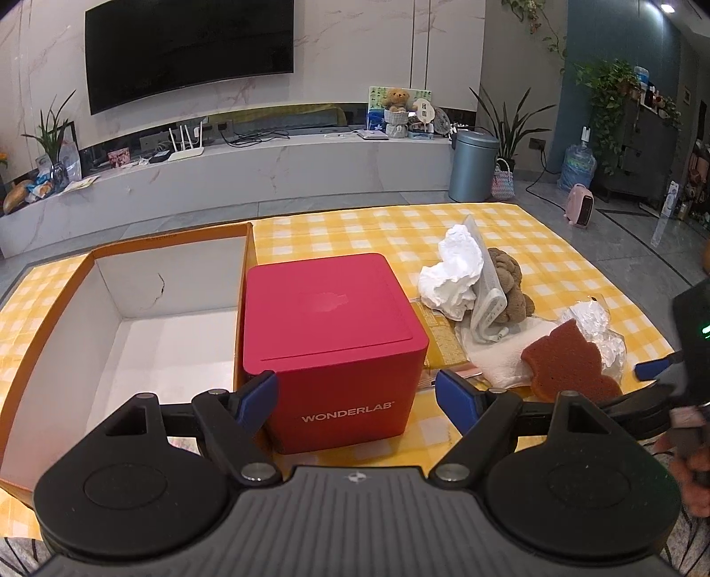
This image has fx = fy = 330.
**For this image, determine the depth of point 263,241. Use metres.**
Around 0.52 m

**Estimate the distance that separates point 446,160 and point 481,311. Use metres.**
Around 1.63 m

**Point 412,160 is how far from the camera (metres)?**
Around 1.67 m

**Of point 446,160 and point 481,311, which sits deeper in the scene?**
Point 446,160

